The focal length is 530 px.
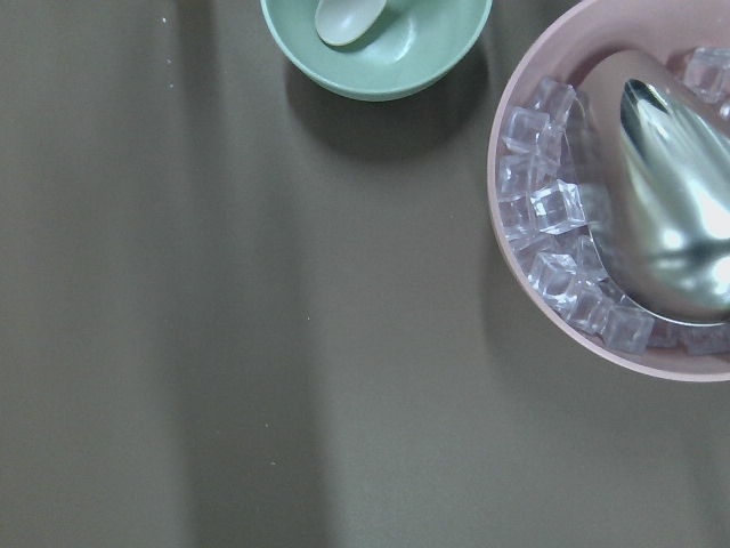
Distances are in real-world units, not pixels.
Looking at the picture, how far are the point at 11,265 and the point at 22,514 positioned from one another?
0.539ft

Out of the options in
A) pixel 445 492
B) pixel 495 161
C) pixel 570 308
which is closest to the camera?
pixel 495 161

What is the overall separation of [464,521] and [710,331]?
0.605 feet

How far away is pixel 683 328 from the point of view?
279 millimetres

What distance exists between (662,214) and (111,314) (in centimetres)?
33.4

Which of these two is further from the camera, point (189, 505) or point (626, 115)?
point (189, 505)

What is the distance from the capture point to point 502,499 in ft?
1.109

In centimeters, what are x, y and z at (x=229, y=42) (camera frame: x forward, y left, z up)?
(36.1, 9.4, 15.7)

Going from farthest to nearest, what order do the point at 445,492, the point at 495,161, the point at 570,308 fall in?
1. the point at 445,492
2. the point at 570,308
3. the point at 495,161

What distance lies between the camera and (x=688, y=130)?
269 millimetres

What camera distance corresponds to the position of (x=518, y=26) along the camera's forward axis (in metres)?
0.357

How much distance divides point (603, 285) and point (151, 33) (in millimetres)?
334

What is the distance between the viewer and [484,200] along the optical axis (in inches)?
13.79

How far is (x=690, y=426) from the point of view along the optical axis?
1.109ft

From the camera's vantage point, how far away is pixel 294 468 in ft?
1.122

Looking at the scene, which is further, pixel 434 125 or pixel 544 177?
pixel 434 125

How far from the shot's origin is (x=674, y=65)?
0.992ft

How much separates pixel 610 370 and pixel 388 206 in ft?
0.589

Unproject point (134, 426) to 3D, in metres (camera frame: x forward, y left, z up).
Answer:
(0.346, 0.153, -0.101)

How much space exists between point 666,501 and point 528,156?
237mm

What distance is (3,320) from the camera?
352 mm

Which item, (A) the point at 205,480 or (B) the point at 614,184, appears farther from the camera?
(A) the point at 205,480

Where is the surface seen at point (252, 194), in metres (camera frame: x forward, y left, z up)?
(0.354, 0.076, 0.052)
